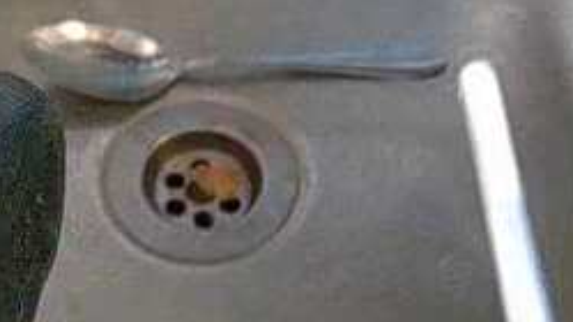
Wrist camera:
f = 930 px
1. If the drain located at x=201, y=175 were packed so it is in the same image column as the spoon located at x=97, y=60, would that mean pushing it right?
no
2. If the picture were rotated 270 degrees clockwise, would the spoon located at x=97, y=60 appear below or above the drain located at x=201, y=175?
below
